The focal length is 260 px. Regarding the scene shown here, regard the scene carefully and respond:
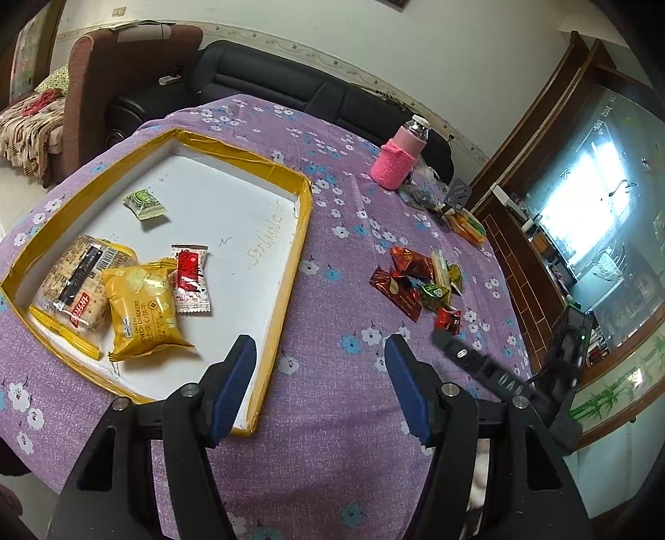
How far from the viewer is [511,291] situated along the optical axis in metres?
0.96

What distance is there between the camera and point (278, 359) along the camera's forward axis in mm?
206

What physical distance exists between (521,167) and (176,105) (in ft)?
6.70

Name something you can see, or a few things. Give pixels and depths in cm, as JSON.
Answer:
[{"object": "yellow tray", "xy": [306, 216], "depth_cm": 27.6}, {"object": "yellow packet", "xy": [144, 306], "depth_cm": 14.4}]

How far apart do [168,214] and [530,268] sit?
1300mm

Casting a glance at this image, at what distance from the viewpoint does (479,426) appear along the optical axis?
5.7cm

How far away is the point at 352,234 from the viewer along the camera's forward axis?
37.2cm

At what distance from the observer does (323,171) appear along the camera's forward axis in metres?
0.44

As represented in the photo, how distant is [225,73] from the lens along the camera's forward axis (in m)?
1.12

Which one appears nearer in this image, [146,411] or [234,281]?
[146,411]

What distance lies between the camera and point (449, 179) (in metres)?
1.53

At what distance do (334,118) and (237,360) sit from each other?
1.53 metres

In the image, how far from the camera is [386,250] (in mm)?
387

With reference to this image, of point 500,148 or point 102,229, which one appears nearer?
point 102,229

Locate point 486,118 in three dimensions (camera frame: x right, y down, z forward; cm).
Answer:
(126.0, -116.3, 136.1)

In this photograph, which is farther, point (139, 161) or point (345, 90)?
point (345, 90)

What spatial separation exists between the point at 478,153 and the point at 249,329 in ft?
6.93

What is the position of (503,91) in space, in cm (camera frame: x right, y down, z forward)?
(137.6, -135.5, 116.8)
